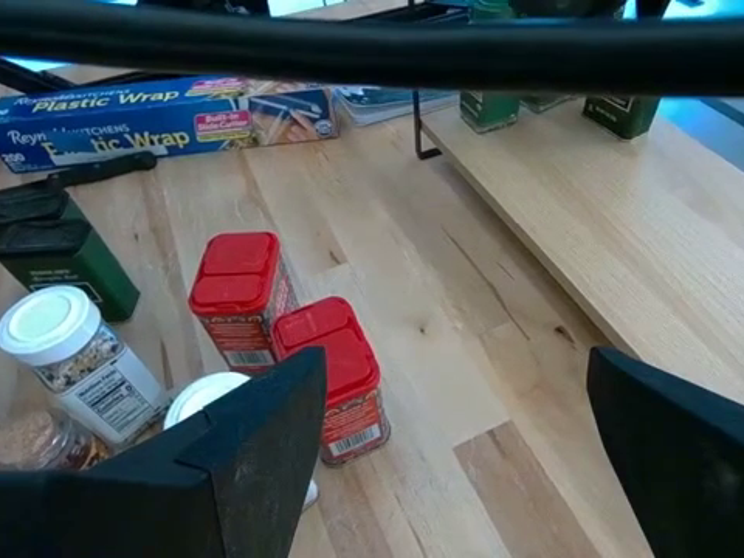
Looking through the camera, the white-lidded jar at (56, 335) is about 252 millimeters away.
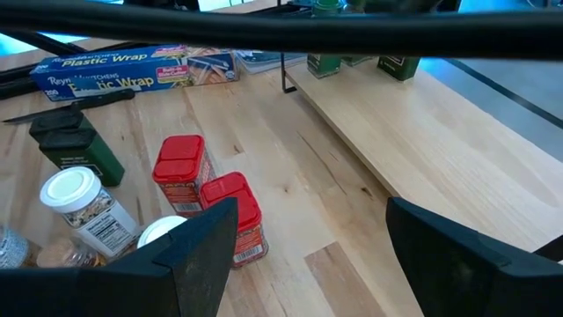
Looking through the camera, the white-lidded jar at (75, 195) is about 248 millimeters away.
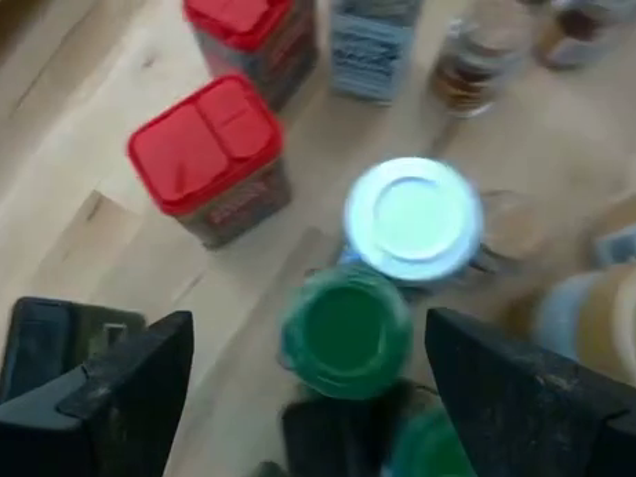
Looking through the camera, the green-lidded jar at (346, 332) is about 153 millimeters away.
